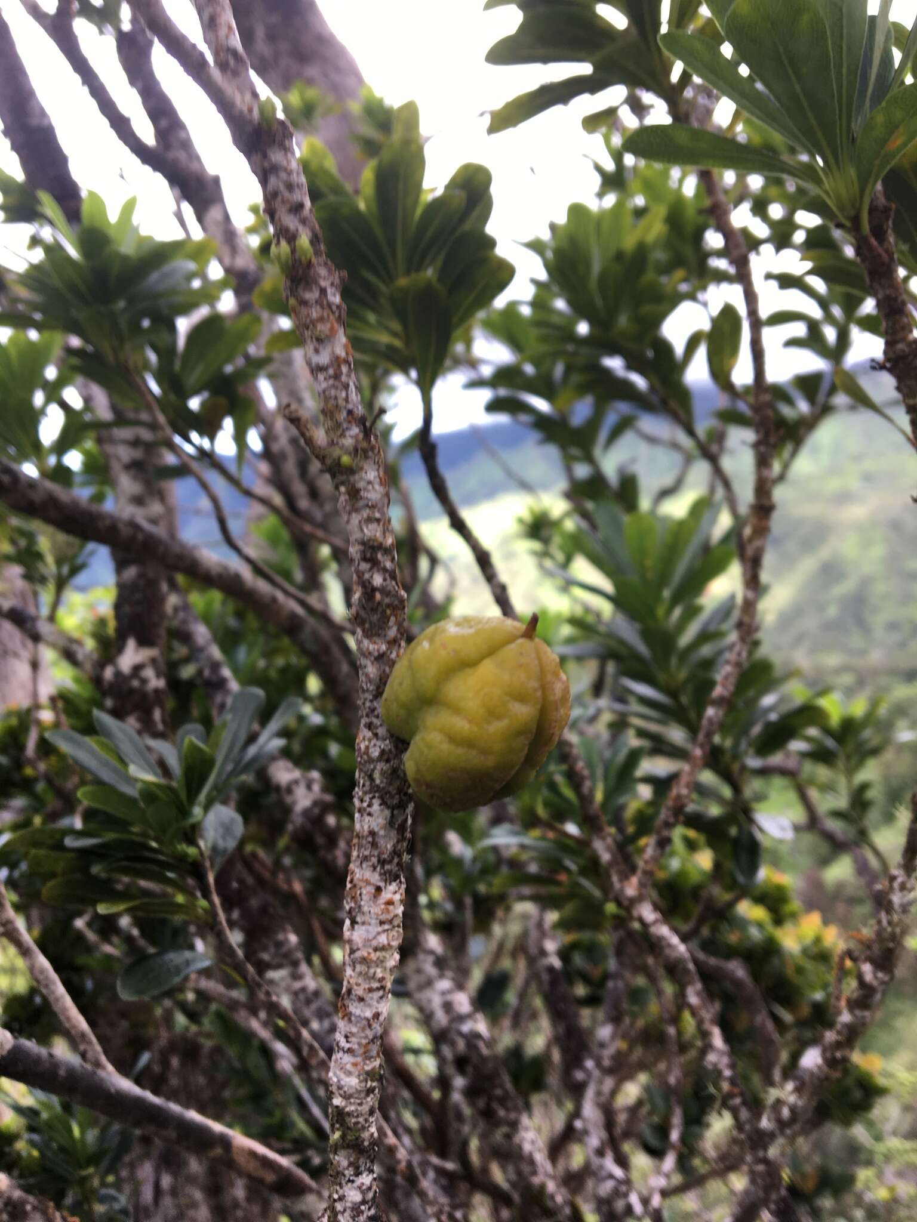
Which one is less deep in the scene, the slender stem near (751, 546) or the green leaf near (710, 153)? the green leaf
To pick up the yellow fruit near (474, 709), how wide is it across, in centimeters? approximately 4 centimeters
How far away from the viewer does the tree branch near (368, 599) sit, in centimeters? approximately 22 centimeters
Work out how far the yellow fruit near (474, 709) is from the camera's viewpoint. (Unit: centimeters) approximately 20 centimeters
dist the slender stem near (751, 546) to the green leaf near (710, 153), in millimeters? approximately 147 millimeters
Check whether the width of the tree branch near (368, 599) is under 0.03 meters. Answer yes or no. yes
